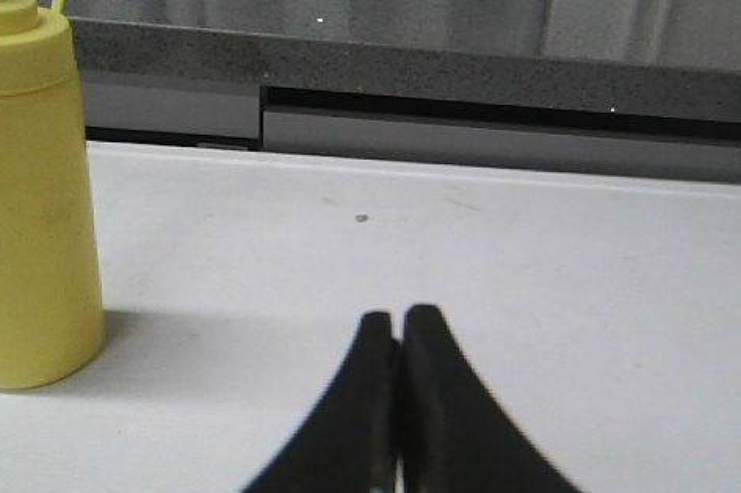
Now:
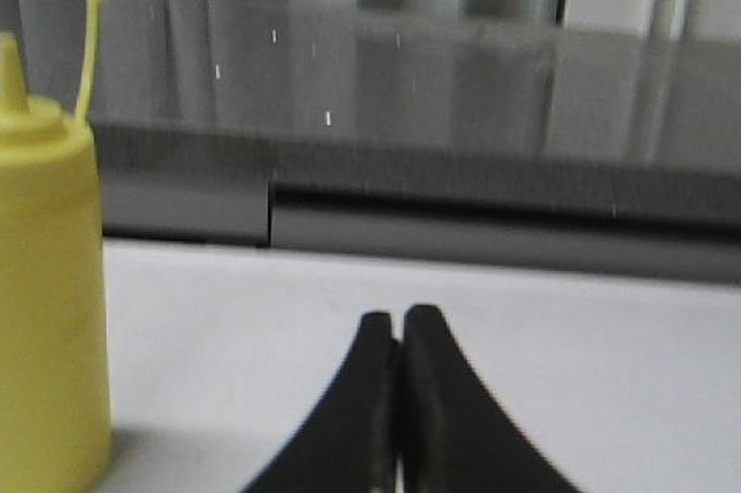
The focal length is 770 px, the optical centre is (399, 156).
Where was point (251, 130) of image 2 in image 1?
[240, 30]
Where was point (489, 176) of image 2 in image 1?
[486, 76]
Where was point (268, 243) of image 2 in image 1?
[260, 144]
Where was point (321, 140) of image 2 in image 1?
[313, 40]
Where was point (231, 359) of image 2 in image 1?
[224, 256]
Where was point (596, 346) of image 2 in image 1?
[591, 244]
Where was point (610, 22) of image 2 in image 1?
out of view
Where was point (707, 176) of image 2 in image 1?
[708, 74]
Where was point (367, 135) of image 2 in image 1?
[360, 35]
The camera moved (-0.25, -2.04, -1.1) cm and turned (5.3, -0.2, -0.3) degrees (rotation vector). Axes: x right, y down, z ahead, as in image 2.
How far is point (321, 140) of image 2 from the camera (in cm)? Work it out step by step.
Same point in image 1: (313, 40)
Lens distortion: small
With the camera's turn undone = (313, 40) rotated by (-5.3, 0.2, 0.3) degrees = (317, 112)
Disparity in y = 112 - 140 = -28 px
Pixels from centre = 112 - 156 = -44 px
Depth = (focal length * move down - pixels from centre * move ahead) / disparity = (770 * (-2.04) - (-44) * (-1.1)) / (-28) = (-1570.8 - 48.4) / (-28) = -1619.2 / (-28) = 57.8 cm
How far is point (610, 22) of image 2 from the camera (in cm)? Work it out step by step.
Same point in image 1: out of view, so can't triangulate
Depth by eye ≈ 115.9 cm
